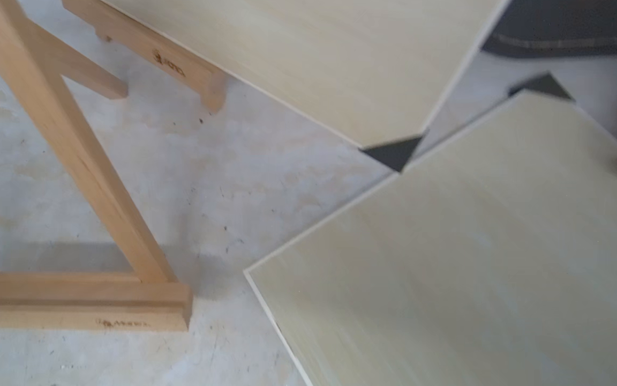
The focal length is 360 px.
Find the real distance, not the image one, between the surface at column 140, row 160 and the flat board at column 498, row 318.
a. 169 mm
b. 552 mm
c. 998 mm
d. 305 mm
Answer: d. 305 mm
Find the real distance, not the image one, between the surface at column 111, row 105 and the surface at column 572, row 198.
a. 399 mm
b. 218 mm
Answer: a. 399 mm
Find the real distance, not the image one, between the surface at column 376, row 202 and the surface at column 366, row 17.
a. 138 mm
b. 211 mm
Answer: a. 138 mm
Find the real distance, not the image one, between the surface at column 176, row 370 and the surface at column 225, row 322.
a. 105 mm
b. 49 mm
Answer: b. 49 mm
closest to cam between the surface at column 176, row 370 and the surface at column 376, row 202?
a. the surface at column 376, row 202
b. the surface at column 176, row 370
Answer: b. the surface at column 176, row 370
